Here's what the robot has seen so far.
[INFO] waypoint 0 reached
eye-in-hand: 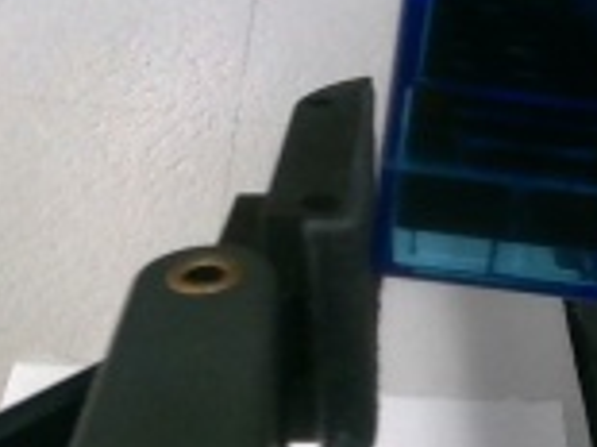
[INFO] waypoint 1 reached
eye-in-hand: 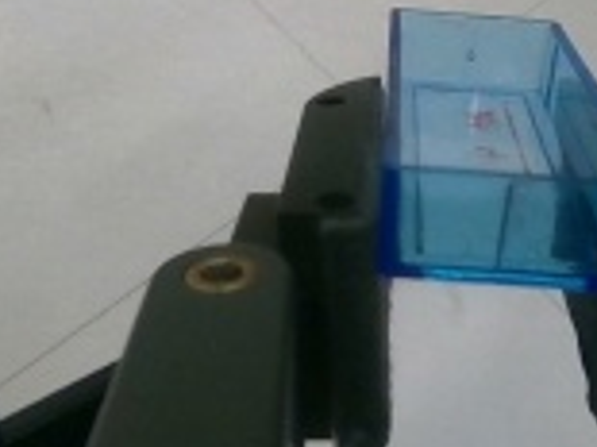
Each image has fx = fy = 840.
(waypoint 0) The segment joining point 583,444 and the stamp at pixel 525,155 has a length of 16.9 cm.
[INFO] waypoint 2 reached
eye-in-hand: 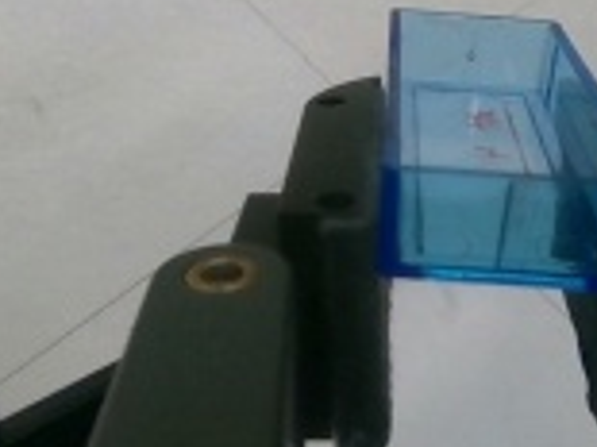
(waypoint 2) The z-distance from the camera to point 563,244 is 8.7 cm.
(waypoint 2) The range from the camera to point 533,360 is 18.9 cm.
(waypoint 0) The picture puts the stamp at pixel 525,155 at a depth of 8.2 cm.
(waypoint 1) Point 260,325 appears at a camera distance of 7.5 cm.
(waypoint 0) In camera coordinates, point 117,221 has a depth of 26.4 cm.
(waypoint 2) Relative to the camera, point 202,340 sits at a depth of 7.2 cm.
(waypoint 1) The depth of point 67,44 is 21.5 cm.
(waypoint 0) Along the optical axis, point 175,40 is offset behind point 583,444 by 9.9 cm.
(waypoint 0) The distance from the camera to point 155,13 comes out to 33.2 cm.
